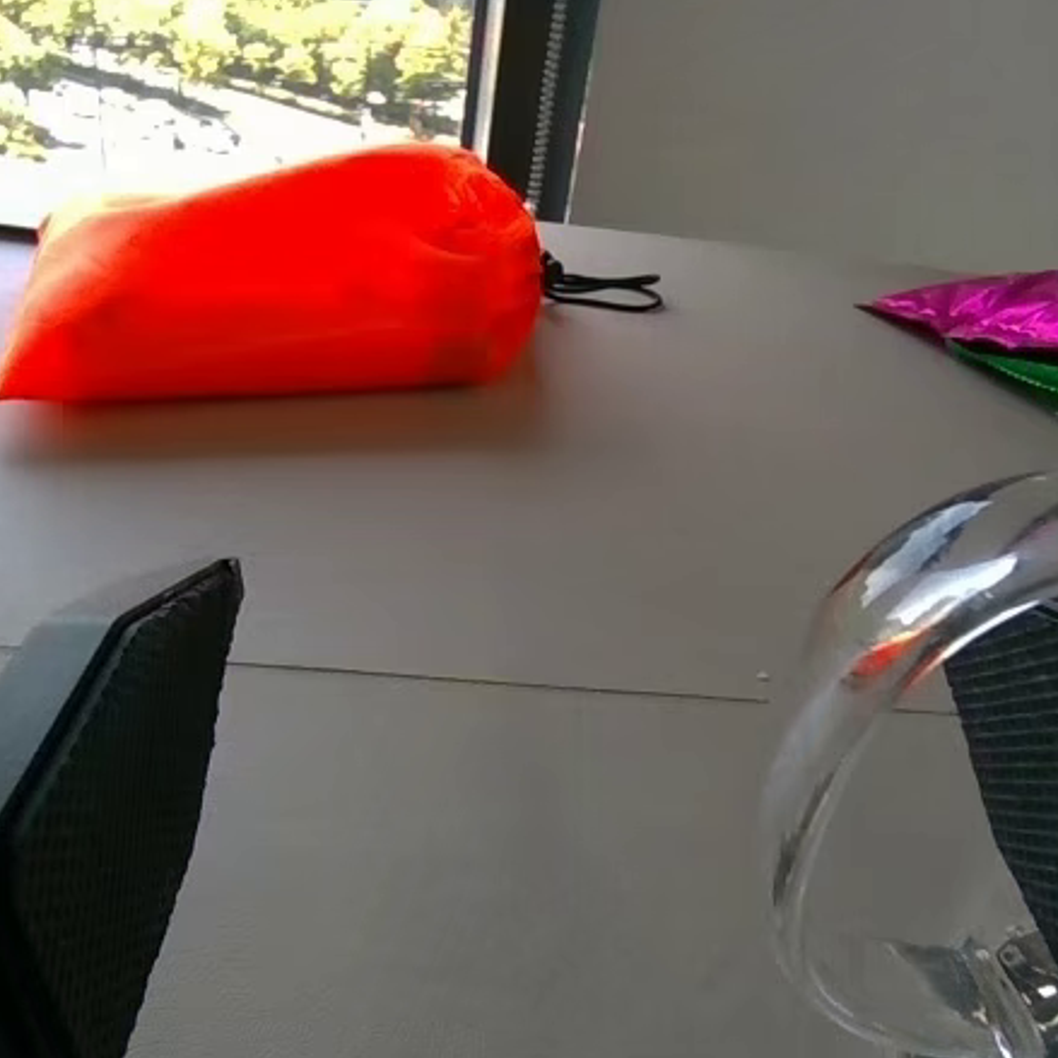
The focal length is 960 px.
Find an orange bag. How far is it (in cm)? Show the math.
Location: (372, 268)
Opposite edges: (26, 287), (539, 258)
Span in the image = sqrt((539 - 26)^2 + (287 - 258)^2) = 514 px
Actual span ≈ 15.9 cm
Distance = focal length * actual span / span in the image = 960 * 15.9 / 514 = 29.7 cm
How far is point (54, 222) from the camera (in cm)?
30.9
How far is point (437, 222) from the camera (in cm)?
30.3
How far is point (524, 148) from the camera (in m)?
0.691
